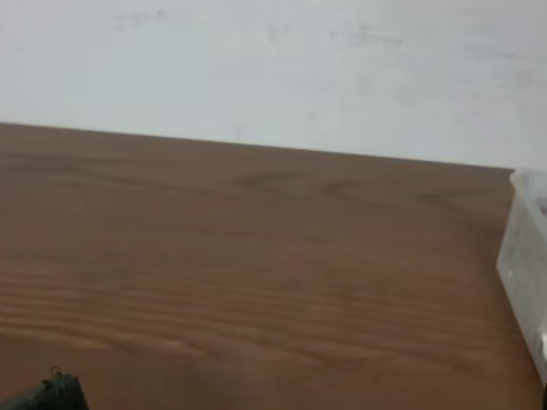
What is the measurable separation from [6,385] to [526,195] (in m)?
0.375

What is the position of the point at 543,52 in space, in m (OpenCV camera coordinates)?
(0.312, -0.177, 0.548)

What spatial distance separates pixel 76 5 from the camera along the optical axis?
56.3 cm

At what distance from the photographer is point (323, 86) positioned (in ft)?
1.917

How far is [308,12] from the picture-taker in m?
0.548

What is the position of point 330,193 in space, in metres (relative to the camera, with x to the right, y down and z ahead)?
(0.062, -0.012, 0.524)

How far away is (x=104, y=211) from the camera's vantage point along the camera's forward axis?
1.523 ft

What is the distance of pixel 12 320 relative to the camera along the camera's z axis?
0.338 m

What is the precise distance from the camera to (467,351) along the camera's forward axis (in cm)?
33.2

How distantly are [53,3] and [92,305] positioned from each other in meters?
0.377

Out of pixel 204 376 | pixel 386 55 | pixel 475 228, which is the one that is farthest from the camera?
pixel 386 55

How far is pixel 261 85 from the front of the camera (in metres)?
0.589

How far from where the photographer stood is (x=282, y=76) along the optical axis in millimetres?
582

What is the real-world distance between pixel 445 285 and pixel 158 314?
9.04 inches

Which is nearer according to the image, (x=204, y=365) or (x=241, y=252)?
(x=204, y=365)

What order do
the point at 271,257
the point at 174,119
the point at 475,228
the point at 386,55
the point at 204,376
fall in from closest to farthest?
1. the point at 204,376
2. the point at 271,257
3. the point at 475,228
4. the point at 386,55
5. the point at 174,119

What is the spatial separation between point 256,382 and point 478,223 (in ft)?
1.000

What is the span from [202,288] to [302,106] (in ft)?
0.988

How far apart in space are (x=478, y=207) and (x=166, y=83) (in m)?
0.386

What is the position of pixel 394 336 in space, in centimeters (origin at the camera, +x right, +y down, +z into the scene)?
(8.7, 9.5, 34.2)

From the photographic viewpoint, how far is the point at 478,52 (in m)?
0.553

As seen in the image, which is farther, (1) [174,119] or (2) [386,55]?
(1) [174,119]

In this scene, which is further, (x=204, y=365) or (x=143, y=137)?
(x=143, y=137)
